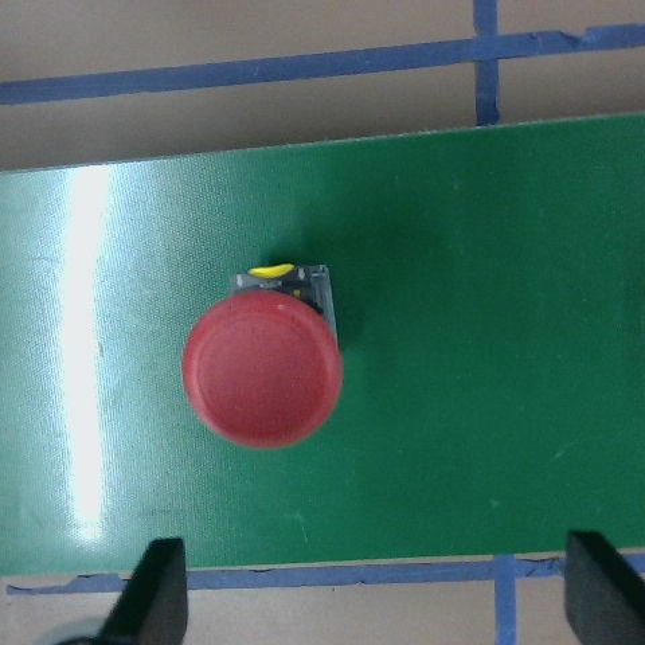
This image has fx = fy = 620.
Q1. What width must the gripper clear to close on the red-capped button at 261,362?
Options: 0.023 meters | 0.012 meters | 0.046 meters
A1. 0.046 meters

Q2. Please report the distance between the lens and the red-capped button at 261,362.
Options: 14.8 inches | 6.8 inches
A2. 6.8 inches

